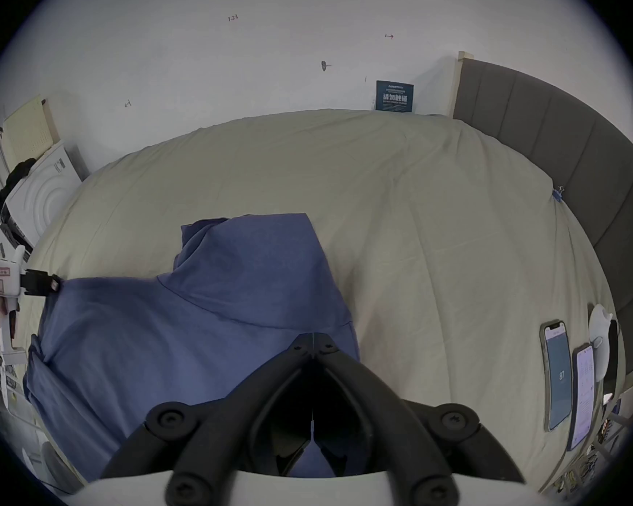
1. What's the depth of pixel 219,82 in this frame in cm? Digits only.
61.7
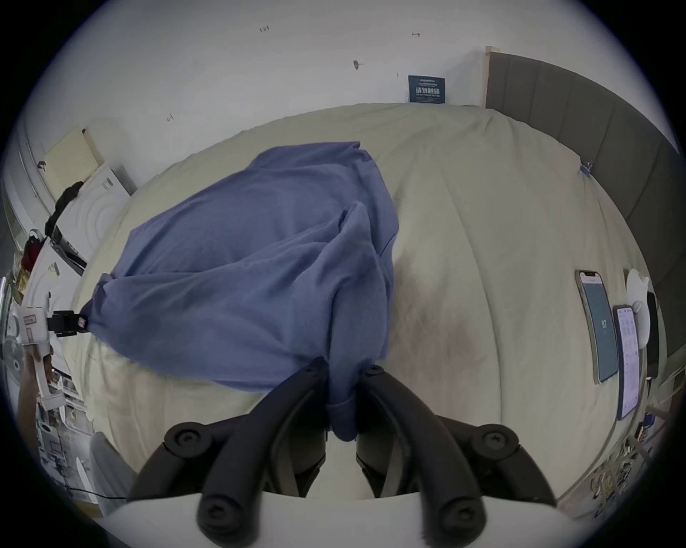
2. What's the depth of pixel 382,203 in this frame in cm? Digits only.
21.2
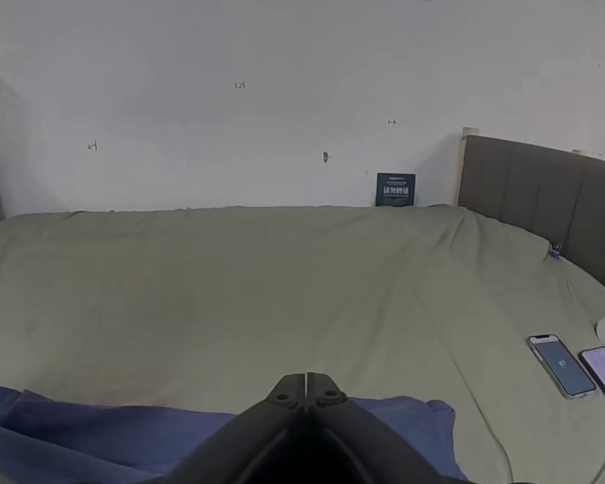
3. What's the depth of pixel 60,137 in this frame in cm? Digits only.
111.4
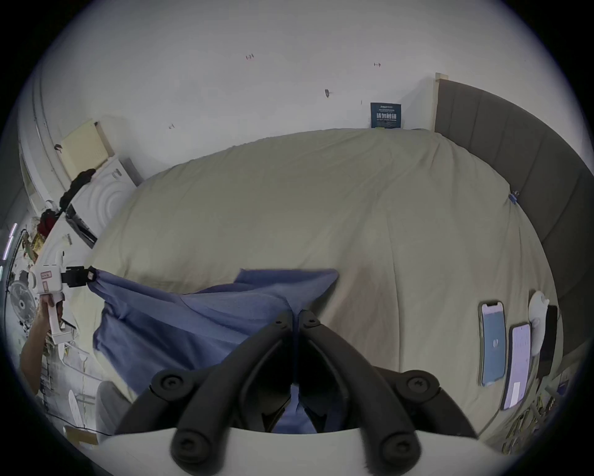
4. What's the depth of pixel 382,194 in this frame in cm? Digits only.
36.9
